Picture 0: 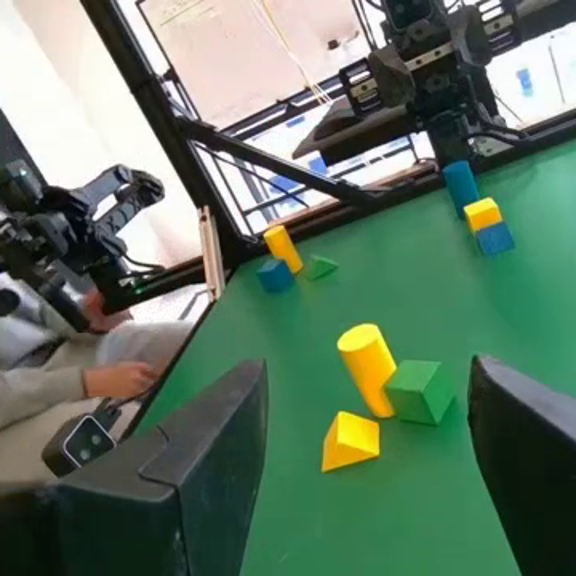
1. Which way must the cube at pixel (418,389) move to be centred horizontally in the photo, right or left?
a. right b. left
b.
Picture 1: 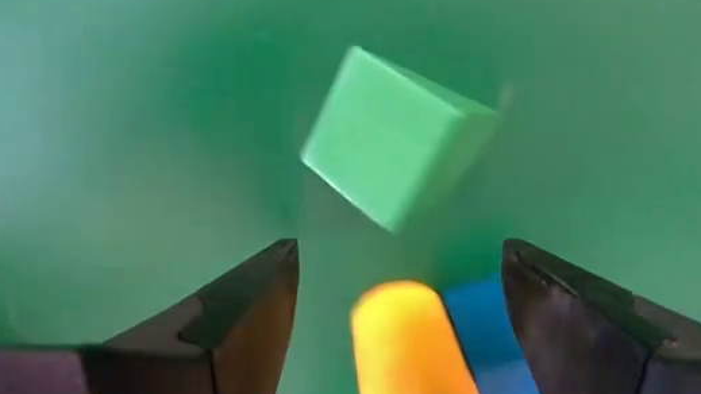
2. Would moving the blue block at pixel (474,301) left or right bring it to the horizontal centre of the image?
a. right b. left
b.
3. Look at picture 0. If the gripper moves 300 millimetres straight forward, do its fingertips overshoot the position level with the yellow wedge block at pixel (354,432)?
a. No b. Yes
b.
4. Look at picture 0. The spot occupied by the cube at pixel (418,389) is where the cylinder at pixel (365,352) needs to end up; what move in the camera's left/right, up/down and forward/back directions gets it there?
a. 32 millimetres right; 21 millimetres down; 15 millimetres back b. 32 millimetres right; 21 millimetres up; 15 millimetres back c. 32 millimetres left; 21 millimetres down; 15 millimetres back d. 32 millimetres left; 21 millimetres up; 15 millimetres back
a.
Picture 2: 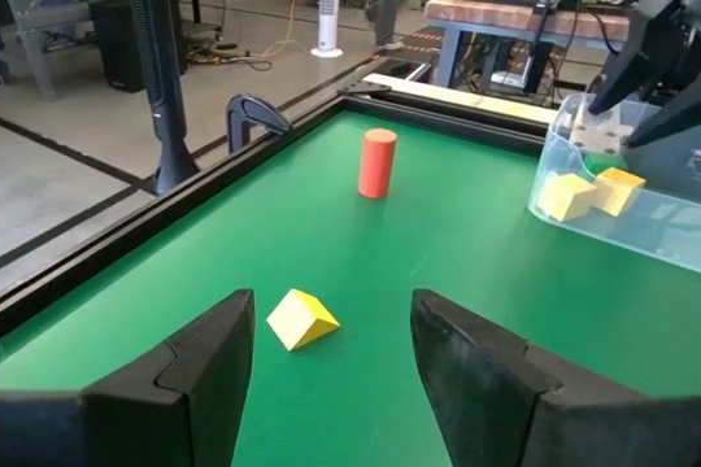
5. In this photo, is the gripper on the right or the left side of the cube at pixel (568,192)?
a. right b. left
b.
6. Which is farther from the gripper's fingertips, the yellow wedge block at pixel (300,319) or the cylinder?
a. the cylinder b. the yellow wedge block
a.
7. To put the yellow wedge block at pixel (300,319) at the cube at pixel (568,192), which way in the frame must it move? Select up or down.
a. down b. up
b.
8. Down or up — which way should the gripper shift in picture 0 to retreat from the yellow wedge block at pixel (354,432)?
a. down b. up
b.
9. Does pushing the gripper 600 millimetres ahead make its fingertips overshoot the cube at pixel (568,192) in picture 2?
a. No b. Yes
b.
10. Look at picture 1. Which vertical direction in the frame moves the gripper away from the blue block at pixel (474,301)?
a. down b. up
b.
